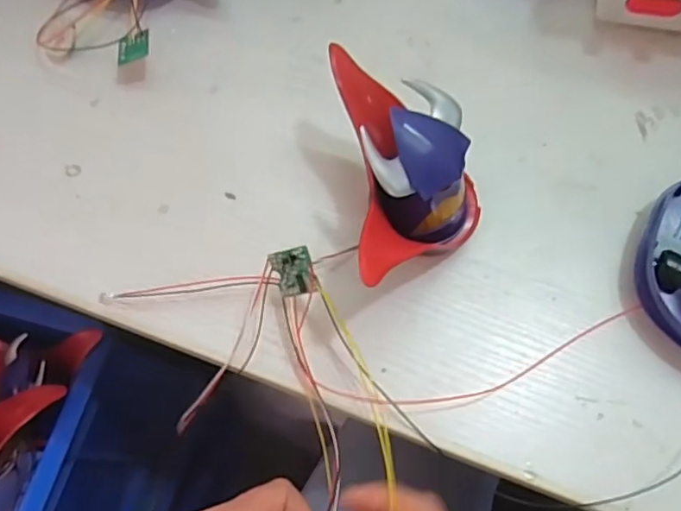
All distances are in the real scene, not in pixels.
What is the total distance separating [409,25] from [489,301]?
19.3cm

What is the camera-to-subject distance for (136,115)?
14.59 inches

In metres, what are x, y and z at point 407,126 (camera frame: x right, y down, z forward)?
(0.033, -0.063, 0.284)

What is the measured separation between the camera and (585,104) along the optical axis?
14.26 inches

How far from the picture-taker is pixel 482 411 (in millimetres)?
302

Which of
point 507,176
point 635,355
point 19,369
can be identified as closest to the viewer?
point 635,355

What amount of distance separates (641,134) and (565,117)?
0.151 ft

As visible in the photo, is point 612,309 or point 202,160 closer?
point 612,309

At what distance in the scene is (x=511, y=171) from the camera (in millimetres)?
350

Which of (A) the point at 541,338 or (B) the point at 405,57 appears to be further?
(B) the point at 405,57

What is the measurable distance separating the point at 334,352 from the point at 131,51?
22.6 cm

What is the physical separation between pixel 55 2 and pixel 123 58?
87 mm

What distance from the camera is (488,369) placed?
11.98 inches

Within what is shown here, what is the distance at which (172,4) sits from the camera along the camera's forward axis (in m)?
0.398

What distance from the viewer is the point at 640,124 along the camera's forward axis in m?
0.358

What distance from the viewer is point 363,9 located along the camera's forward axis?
1.295ft

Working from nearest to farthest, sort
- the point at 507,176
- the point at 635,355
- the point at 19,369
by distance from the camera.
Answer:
1. the point at 635,355
2. the point at 507,176
3. the point at 19,369

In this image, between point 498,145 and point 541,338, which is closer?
point 541,338

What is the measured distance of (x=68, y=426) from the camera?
433 millimetres

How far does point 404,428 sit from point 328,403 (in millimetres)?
41

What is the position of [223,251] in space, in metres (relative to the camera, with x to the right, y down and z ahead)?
(-0.067, -0.002, 0.334)

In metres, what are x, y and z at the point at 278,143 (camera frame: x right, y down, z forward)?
(-0.038, -0.069, 0.359)

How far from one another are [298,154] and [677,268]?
0.716 ft
